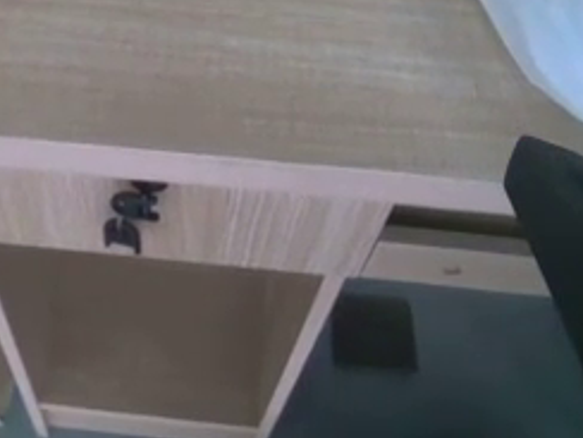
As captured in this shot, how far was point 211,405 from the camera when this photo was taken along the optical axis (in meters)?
0.959

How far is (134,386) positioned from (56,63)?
59.3cm

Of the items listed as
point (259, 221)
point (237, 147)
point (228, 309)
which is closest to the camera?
point (237, 147)

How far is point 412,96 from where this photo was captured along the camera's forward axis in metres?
0.463

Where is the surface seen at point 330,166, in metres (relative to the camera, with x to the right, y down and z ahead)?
(0.018, -0.027, 0.427)

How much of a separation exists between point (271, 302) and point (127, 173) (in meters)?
0.524

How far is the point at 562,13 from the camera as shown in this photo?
0.430 meters

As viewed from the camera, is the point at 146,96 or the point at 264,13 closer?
the point at 146,96

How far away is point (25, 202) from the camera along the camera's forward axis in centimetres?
48.1

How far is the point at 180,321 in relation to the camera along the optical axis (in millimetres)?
1000

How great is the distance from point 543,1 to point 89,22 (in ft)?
0.799

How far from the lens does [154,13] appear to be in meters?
0.467

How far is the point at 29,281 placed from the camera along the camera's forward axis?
0.793 m

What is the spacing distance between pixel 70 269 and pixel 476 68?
666 mm

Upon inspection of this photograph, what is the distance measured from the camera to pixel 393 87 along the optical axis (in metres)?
0.464

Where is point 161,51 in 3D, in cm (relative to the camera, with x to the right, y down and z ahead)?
(-7.5, -9.5, 45.1)

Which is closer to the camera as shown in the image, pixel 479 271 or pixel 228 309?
pixel 479 271

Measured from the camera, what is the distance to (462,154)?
0.447 metres

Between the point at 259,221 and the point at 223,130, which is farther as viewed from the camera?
the point at 259,221

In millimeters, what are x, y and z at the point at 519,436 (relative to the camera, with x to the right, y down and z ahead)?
(294, 292, 1158)

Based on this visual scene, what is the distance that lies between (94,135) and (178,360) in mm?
608

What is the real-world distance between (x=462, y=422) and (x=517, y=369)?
0.392 ft

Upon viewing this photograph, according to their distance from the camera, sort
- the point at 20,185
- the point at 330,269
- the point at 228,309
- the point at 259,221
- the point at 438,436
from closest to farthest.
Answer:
the point at 20,185 → the point at 259,221 → the point at 330,269 → the point at 228,309 → the point at 438,436
